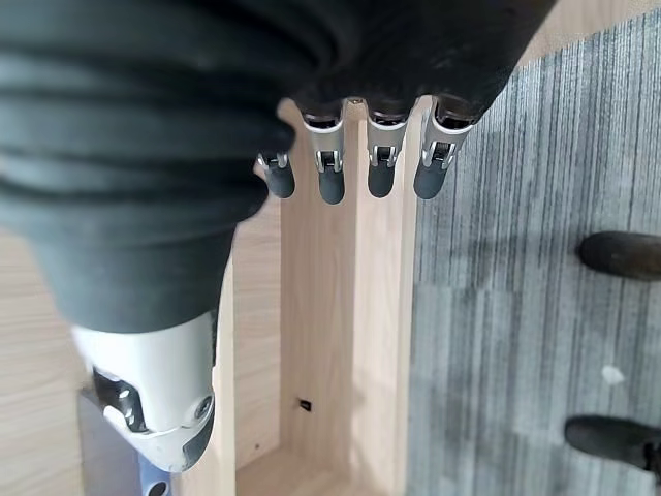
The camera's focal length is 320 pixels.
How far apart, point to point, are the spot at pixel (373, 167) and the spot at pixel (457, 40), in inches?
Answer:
I'd say 4.5 in.
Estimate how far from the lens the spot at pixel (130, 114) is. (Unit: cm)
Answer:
I'd estimate 3.7 cm.
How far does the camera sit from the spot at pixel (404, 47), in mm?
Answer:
It's 60 mm away.
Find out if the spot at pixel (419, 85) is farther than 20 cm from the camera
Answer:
No
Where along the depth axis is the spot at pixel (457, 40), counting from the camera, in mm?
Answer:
It's roughly 59 mm from the lens.
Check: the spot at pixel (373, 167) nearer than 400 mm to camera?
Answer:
Yes
